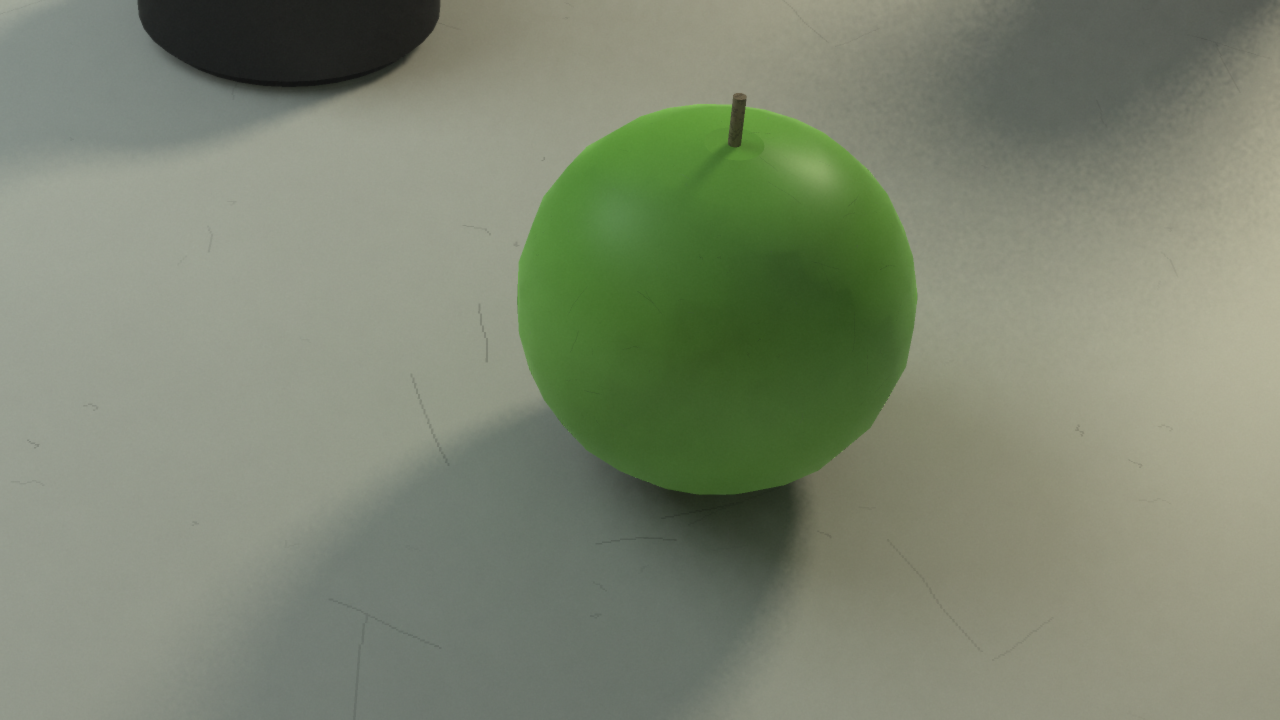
Question: How much larger is the depth of pixel (x=688, y=10) than that of pixel (x=18, y=225)? Answer in cm. Digits only.
Answer: 10.1

Question: How much larger is the depth of pixel (x=1216, y=167) than that of pixel (x=565, y=342)? Answer in cm. Digits only.
Answer: 14.5

Question: I want to know how far pixel (x=200, y=568) is from the camera. Answer in cm. Digits only.
Answer: 37.6

Question: How far is pixel (x=798, y=233) from me, looking through this camera? Answer in cm. Digits only.
Answer: 36.0

Question: Tell me the distance from the camera to pixel (x=705, y=293). Answer in cm. Digits only.
Answer: 35.5

Question: Find the real distance, not the image one, between pixel (x=798, y=233) and pixel (x=1216, y=167). Answer in cm. Digits only.
Answer: 19.6

Question: What's the length of the vector from pixel (x=705, y=293) to pixel (x=200, y=568)? Answer in cm. Digits only.
Answer: 10.9

